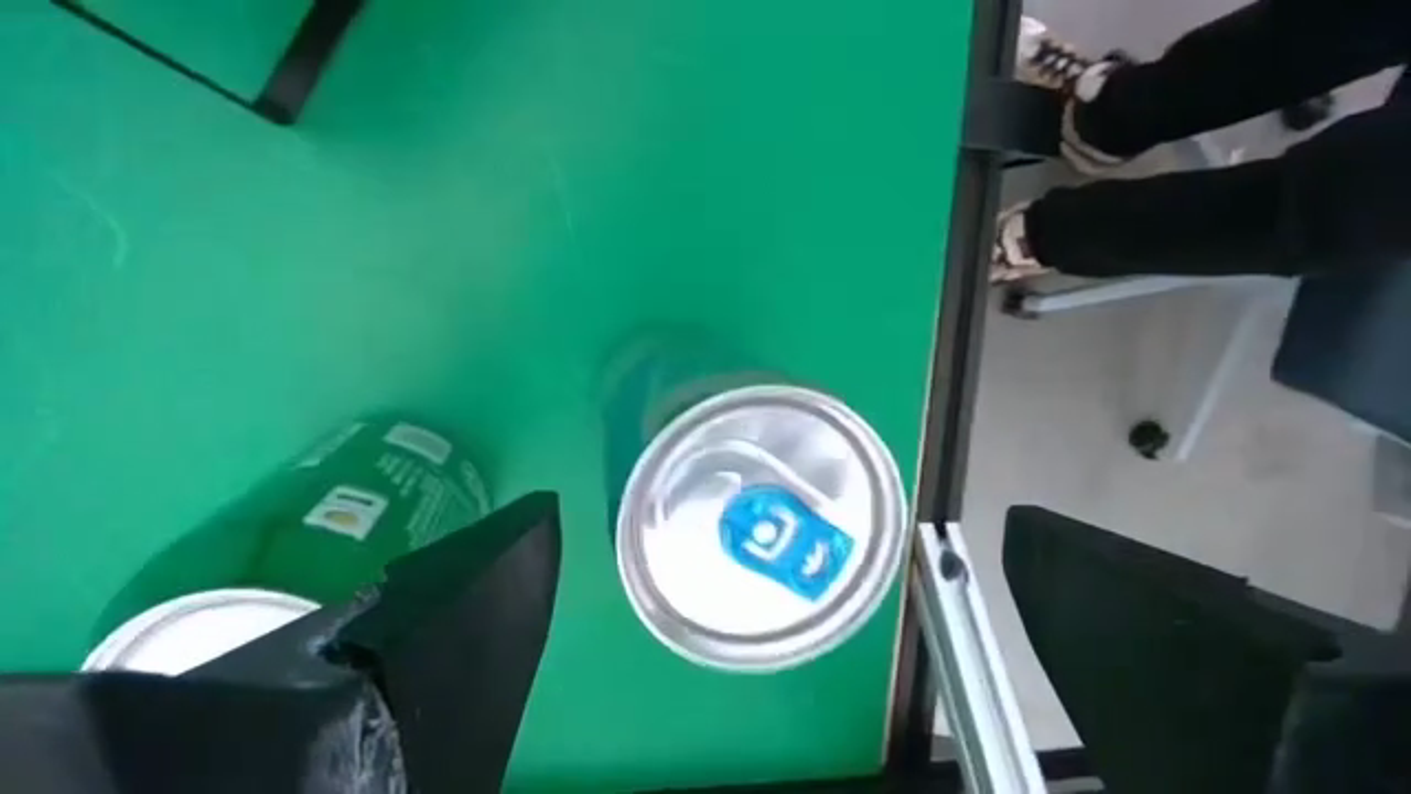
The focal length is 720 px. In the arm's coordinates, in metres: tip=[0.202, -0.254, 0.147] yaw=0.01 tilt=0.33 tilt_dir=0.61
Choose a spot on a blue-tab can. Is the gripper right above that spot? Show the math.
Blue-tab can: pixel (759, 550)
Going straight down, the gripper lands at: (768, 520)
Error right in the image ≈ -0.002 m
Error up in the image ≈ -0.005 m
Image right, in the arm's axes = (cos(yaw), sin(yaw)) = (cos(0.01), sin(0.01)) = (1.000, 0.010)
Image up, in the arm's axes = (-sin(yaw), cos(yaw)) = (-0.010, 1.000)
Move = error right × image right + error up × image up = -0.002 × (1.000, 0.010) + (-0.005) × (-0.010, 1.000) = (-0.002, -0.005) m
New position = tip + move = (0.202, -0.254) + (-0.002, -0.005) = (0.200, -0.259) m
Distance to move = √((-0.002)² + (-0.005)²) = 0.005 m
Lined up (within 0.02 m)? 0.005 < 0.02, so yes
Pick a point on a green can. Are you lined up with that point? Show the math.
Green can: pixel (353, 497)
Going straight down, the gripper lands at: (768, 520)
Error right in the image ≈ -0.072 m
Error up in the image ≈ -0.007 m, ignoring height (the point only appears above the landing spot because of the viewpoint)
Image right, in the arm's axes = (cos(yaw), sin(yaw)) = (cos(0.01), sin(0.01)) = (1.000, 0.010)
Image up, in the arm's axes = (-sin(yaw), cos(yaw)) = (-0.010, 1.000)
Move = error right × image right + error up × image up = -0.072 × (1.000, 0.010) + (-0.007) × (-0.010, 1.000) = (-0.072, -0.008) m
New position = tip + move = (0.202, -0.254) + (-0.072, -0.008) = (0.130, -0.262) m
Distance to move = √((-0.072)² + (-0.008)²) = 0.072 m
Lined up (within 0.02 m)? 0.072 ≥ 0.02, so no
